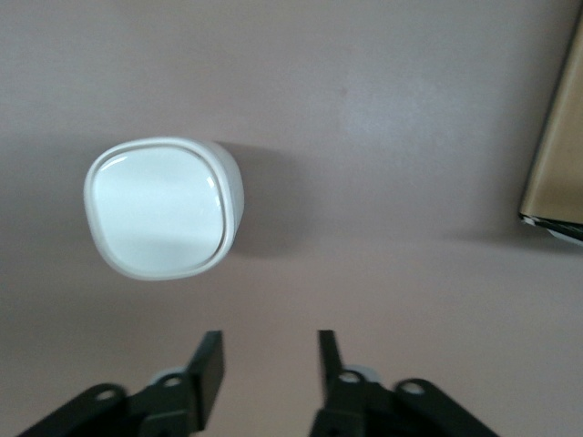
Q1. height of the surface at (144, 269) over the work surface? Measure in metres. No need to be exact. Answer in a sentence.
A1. Its height is 0.13 m.

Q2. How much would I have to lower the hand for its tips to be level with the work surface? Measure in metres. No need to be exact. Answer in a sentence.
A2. The drop is 0.31 m.

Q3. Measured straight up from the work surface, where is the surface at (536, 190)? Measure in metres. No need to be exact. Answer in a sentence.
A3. Its height is 0.02 m.

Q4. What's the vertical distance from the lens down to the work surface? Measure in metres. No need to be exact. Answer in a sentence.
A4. The camera is at 0.45 m.

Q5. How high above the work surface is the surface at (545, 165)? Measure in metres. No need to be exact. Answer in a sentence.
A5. It's 0.02 m up.

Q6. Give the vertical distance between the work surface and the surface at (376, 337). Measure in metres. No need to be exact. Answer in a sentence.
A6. Its height is 0.00 m.

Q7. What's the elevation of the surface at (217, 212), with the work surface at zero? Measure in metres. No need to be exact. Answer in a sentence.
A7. Its height is 0.13 m.

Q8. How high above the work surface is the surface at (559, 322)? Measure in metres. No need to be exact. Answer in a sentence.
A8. Its height is 0.00 m.

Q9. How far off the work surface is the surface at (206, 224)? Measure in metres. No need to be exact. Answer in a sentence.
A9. It's 0.13 m up.

